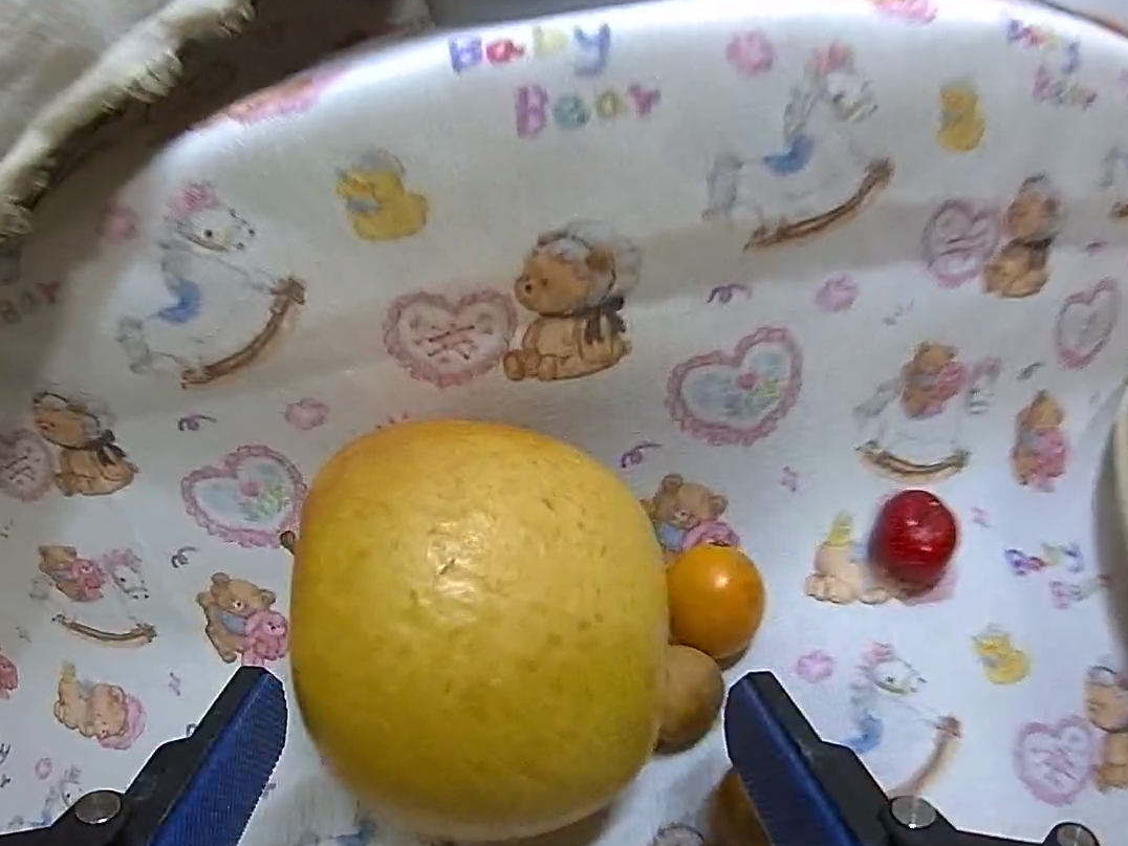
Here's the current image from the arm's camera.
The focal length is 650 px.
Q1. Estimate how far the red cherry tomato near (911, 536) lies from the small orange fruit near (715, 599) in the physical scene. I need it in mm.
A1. 61 millimetres

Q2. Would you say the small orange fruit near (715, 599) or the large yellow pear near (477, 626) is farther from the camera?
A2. the small orange fruit

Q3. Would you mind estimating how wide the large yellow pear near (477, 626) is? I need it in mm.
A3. 69 millimetres

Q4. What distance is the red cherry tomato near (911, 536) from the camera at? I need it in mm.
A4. 149 millimetres

